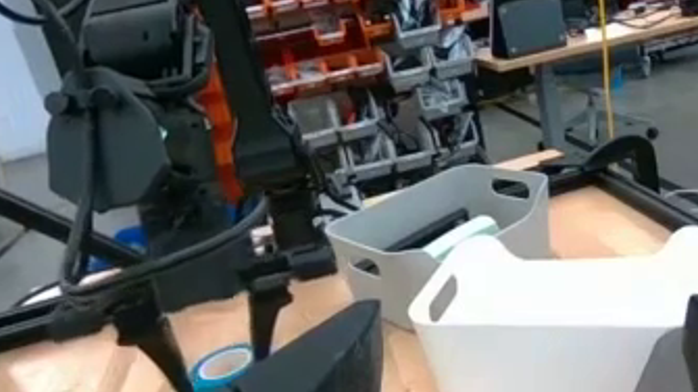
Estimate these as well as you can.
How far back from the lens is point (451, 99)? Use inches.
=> About 95.6 inches
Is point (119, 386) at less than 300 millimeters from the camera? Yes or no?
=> No
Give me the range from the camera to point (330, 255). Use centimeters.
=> About 49.0 centimeters
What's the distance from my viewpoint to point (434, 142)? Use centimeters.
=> About 250.1 centimeters
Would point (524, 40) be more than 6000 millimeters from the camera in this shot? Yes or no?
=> No
